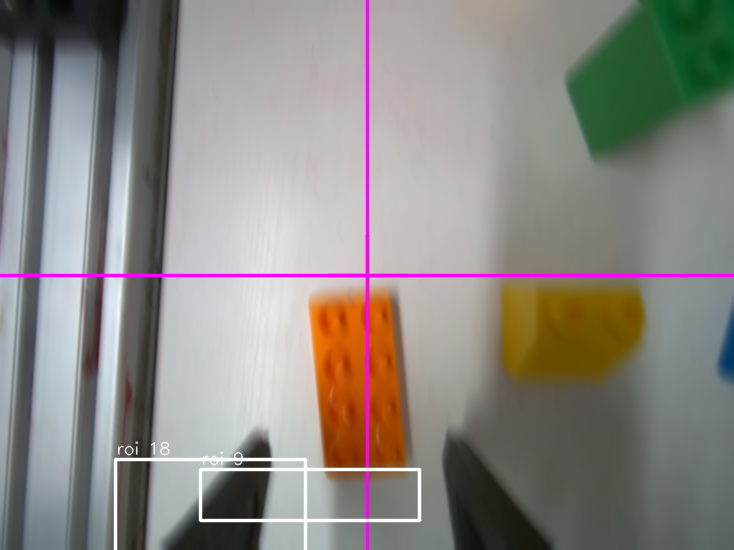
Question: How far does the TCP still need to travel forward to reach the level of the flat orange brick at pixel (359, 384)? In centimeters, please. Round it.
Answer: 3

